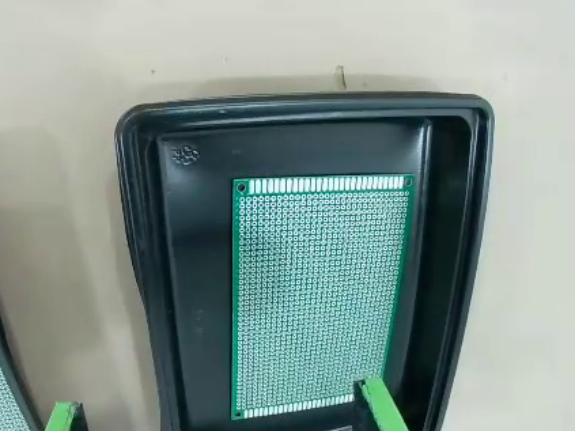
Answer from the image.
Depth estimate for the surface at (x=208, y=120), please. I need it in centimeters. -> 15.8 centimeters
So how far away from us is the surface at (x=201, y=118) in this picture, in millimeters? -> 156 millimeters
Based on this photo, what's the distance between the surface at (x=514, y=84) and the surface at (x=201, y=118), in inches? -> 6.0 inches
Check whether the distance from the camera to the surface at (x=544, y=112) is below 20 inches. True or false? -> True
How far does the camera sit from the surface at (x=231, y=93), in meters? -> 0.177 meters
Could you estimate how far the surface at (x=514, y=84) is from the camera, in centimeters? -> 21.5 centimeters
